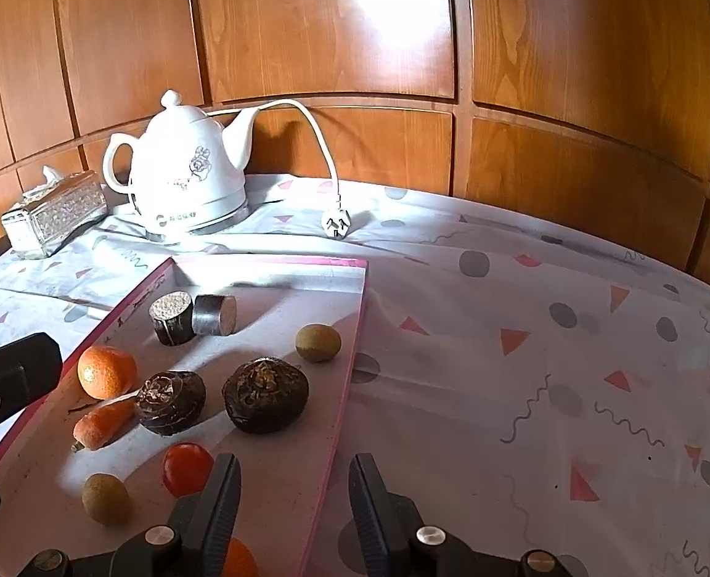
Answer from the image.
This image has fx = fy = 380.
pixel (526, 175) depth estimate:
0.46 m
pixel (211, 68) depth estimate:
0.50 m
pixel (455, 479) depth estimate:
0.18 m
pixel (437, 349) depth estimate:
0.27 m
pixel (566, 472) depth estimate:
0.18 m
pixel (2, 353) depth estimate:
0.07 m
pixel (455, 110) distance from lens:
0.45 m
measured distance pixel (566, 472) to pixel (455, 479):
0.07 m
